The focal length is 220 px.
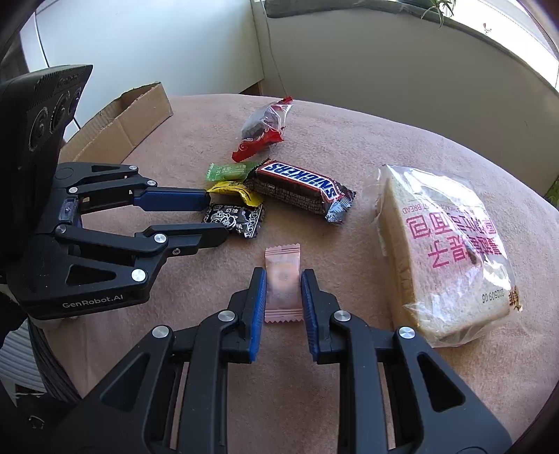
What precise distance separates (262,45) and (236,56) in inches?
4.36

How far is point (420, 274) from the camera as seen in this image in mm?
81

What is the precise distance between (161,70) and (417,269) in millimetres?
575

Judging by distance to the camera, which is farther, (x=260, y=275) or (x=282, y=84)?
(x=282, y=84)

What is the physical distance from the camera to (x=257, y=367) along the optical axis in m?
0.096

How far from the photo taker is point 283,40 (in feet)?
1.640

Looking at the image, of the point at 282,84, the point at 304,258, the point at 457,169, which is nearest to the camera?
the point at 304,258

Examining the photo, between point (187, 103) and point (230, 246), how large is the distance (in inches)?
12.12

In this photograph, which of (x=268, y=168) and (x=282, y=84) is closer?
(x=268, y=168)

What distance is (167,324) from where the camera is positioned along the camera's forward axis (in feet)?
0.371

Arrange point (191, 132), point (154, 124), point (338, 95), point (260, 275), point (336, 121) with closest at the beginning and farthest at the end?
point (260, 275) < point (336, 121) < point (191, 132) < point (154, 124) < point (338, 95)

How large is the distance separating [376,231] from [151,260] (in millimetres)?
138

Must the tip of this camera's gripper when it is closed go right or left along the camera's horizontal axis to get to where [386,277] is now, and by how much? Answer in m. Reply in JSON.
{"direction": "right", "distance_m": 0.063}

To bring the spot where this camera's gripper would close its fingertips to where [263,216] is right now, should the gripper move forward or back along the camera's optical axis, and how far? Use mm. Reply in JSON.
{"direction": "forward", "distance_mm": 24}

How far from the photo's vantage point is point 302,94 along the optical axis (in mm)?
628

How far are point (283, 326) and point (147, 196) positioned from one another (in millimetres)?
122

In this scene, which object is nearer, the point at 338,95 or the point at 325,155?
the point at 325,155

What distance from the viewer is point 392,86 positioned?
45.8 centimetres

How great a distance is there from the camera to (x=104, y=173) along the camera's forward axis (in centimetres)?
11.6

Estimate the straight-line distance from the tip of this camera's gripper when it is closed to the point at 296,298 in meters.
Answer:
0.017

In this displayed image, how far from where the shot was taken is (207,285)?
0.423 feet

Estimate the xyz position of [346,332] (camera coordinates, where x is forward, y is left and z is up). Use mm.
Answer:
(69, -24, -41)

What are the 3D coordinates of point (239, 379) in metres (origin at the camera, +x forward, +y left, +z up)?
(0.093, 0.023, -0.087)

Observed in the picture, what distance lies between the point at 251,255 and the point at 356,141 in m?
0.147

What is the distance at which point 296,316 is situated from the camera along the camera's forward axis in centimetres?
11.1

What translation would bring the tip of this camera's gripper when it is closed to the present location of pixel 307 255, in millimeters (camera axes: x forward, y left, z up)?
(5, -15, 15)

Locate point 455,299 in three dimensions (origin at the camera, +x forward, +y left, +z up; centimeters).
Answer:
(6.7, -7.7, -3.5)
